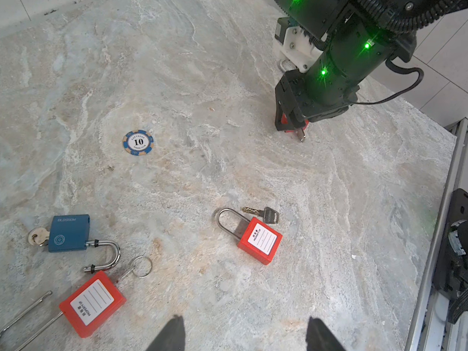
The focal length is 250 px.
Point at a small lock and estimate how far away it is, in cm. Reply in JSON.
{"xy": [258, 241], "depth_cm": 31.8}
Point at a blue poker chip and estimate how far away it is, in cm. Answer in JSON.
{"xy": [137, 139], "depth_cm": 35.9}
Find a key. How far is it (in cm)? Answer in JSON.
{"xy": [269, 214], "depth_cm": 35.8}
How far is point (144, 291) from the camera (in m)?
0.28
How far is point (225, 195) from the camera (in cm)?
35.7
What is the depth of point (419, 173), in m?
0.47
